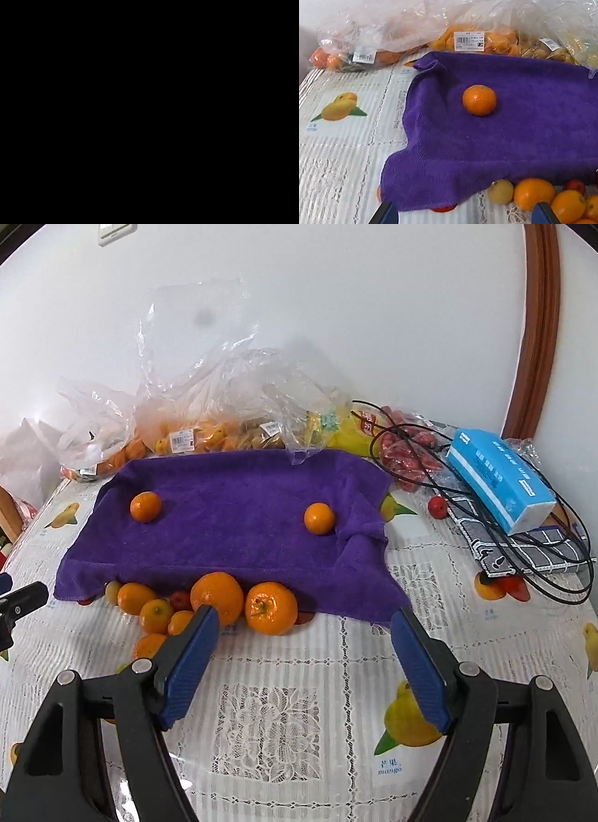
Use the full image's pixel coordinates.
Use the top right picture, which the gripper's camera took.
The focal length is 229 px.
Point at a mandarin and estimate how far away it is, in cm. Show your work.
Location: (479, 100)
Edges: (462, 100), (496, 100)
Size in the image = 496 - 462 = 34 px
Actual size ≈ 4.3 cm
Distance from the camera = focal length · actual size / size in the image = 229 · 4.3 / 34 = 29.0 cm
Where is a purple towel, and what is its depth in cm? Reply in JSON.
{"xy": [524, 141], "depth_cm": 26.8}
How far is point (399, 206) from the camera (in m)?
0.20
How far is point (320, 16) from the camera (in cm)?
39.2
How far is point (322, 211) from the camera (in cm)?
19.5
